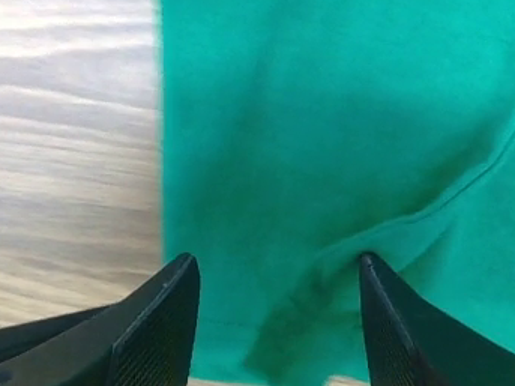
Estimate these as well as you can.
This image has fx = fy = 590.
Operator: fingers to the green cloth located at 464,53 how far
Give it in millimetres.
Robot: 69
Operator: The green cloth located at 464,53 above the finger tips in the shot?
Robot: yes
